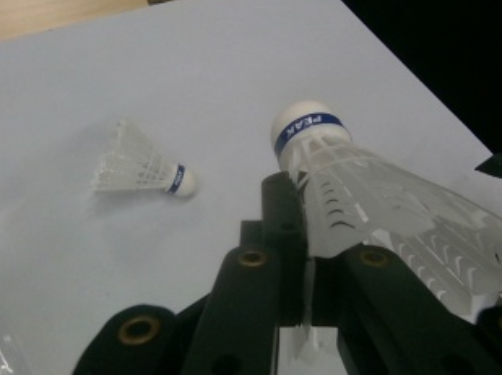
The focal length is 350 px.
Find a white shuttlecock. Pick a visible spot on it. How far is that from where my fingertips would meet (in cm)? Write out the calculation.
Where the fingertips would meet: pixel (288, 203), depth ≈ 11.4 cm
White shuttlecock: pixel (137, 168), depth ≈ 26.5 cm
Forward = object depth - fingertip depth = 26.5 - 11.4 = 15.1 cm
Right of the fingertips ≈ -10.1 cm
Down from the fingertips ≈ -1.7 cm
Total distance = √(forward² + right² + down²) = √(15.1² + (-10.1)² + (-1.7)²) = 18.2 cm
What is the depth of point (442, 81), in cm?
68.0
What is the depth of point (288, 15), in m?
0.477
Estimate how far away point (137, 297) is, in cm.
26.3
